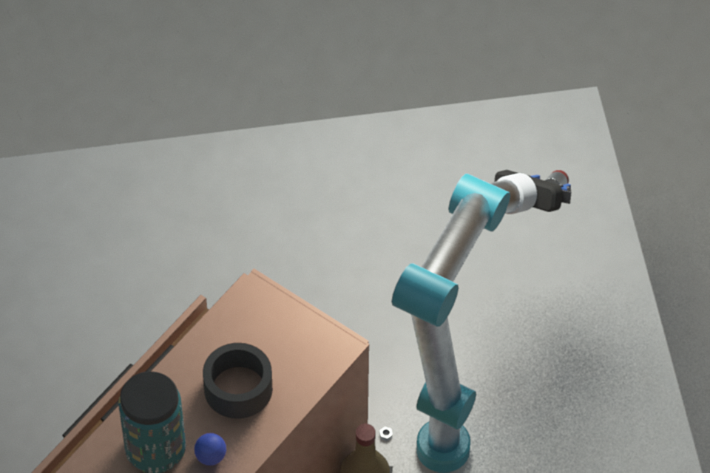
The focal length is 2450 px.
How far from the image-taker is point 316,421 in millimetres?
3608

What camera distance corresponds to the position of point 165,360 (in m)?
3.620

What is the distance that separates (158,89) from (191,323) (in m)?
1.799

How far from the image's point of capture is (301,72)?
18.413ft

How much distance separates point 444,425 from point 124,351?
0.586 metres

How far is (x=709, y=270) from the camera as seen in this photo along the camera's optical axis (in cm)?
530.1

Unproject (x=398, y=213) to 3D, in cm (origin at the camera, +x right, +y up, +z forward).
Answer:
(7.6, 4.1, 430.1)

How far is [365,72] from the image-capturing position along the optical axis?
5613mm

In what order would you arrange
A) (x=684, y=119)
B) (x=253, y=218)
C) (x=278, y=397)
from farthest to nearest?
(x=684, y=119)
(x=253, y=218)
(x=278, y=397)

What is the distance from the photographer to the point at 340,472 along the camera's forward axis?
12.555 ft

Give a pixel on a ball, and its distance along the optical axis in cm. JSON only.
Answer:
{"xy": [210, 448], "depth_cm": 347.4}

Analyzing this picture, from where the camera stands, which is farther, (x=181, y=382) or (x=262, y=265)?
(x=262, y=265)

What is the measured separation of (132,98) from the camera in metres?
5.567

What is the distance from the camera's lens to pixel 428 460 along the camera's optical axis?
3979 mm

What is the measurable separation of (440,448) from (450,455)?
22mm

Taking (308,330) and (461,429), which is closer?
(308,330)

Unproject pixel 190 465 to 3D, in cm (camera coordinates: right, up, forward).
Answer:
(-23.5, -32.9, 350.7)

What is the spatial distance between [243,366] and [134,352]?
570mm

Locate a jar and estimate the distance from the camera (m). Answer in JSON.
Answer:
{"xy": [151, 422], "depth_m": 3.385}
